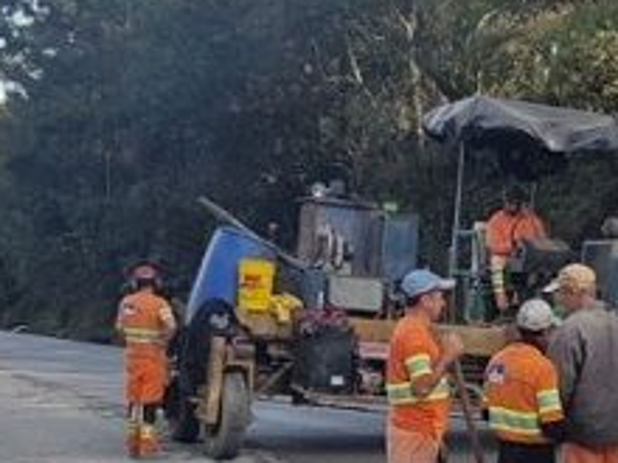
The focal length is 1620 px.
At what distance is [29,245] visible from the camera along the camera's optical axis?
169ft

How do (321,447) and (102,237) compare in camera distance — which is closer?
(321,447)

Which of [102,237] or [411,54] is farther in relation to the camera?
[102,237]

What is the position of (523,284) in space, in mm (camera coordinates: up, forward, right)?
(-452, 13652, 1813)

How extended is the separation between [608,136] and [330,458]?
3726mm

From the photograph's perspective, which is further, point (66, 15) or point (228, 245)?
point (66, 15)

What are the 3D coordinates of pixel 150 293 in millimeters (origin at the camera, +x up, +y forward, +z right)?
(-539, 14072, -1379)

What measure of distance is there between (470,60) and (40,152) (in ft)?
73.4

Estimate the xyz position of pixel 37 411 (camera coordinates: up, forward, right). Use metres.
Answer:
(-2.07, 18.54, -3.12)

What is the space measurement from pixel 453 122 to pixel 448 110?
0.84 ft

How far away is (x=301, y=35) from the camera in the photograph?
3424 cm

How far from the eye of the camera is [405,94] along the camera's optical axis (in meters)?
32.0

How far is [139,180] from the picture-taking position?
135ft

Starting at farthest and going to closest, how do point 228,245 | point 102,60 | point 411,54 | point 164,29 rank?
1. point 102,60
2. point 164,29
3. point 411,54
4. point 228,245

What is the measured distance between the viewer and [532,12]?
22.4m

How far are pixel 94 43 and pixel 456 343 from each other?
128 feet

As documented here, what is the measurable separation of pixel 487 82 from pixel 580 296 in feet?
65.3

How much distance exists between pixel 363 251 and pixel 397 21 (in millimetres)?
17076

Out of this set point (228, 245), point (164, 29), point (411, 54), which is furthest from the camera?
point (164, 29)

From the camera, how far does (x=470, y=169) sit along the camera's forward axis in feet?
50.8

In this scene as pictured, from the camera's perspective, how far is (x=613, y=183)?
24.9 meters

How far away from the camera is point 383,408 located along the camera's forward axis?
13.9 metres

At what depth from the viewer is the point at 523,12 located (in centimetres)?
2241
